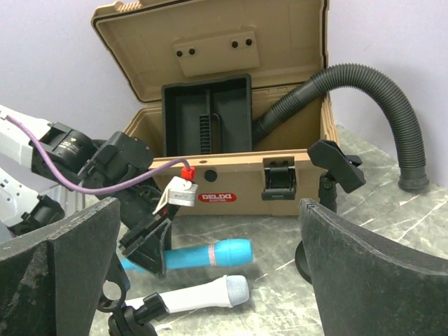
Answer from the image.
1. If the arm must stay on the far side of the black knob seen at (153, 311) from the blue microphone seen at (229, 253), which side of the black knob seen at (153, 311) should it be on, right or left? Return JSON.
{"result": "left"}
2. In a depth map coloured red for near and blue for far, would the blue microphone seen at (229, 253) be redder than the black knob seen at (153, 311)? Return JSON.
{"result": "no"}
3. Shove the black knob seen at (153, 311) toward the blue microphone seen at (229, 253): does it go right or left in this picture? Return JSON.
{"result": "right"}
